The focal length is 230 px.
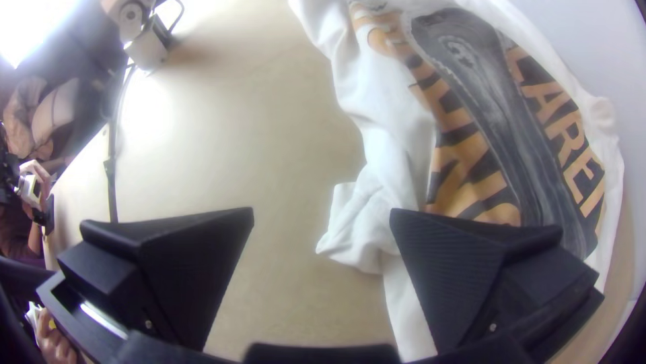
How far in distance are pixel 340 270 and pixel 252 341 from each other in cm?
9.8

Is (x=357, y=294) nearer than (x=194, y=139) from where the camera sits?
Yes

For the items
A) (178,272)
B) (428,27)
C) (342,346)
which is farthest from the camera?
(428,27)

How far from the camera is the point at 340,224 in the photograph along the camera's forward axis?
0.149 metres

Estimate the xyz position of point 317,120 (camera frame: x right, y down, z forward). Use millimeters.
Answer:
(-5, -30, 205)

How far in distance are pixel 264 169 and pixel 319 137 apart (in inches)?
2.12

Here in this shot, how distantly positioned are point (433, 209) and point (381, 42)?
5.22 inches

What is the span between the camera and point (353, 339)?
13.3 cm

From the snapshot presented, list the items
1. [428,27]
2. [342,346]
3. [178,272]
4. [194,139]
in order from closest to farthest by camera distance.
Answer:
[178,272] → [342,346] → [194,139] → [428,27]

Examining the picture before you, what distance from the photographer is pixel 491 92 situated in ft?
0.663

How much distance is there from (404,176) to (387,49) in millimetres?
101

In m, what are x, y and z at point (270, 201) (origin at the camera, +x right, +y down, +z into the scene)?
(-0.042, 0.038, 0.181)

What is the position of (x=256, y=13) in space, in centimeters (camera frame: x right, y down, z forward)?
(-10.0, -20.7, 28.6)

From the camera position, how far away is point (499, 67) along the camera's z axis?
21.7cm

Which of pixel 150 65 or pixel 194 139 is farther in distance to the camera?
pixel 150 65

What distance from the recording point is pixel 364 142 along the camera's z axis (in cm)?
17.6

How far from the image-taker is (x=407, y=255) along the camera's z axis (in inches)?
3.63

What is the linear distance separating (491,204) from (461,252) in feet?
0.407

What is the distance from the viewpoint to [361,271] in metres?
0.154

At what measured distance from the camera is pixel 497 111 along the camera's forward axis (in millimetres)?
192

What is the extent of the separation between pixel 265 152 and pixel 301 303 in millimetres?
129

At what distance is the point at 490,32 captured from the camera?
21.2 centimetres

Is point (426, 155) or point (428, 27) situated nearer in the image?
point (426, 155)
